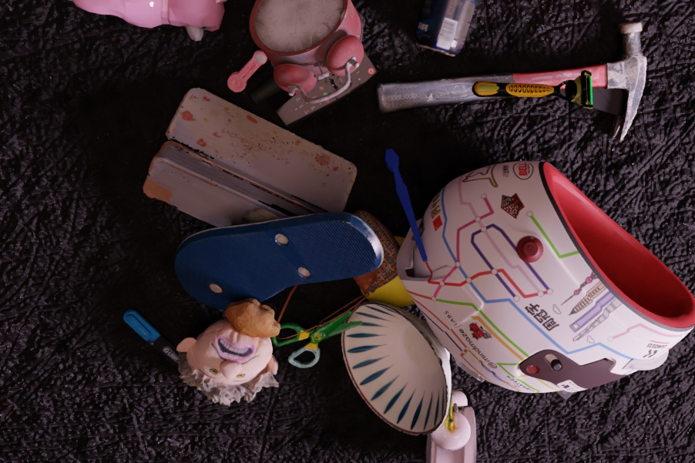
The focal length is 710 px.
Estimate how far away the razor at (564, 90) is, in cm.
81.8
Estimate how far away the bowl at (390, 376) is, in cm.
88.5
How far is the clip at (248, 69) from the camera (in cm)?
78.9
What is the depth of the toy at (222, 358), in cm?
84.2
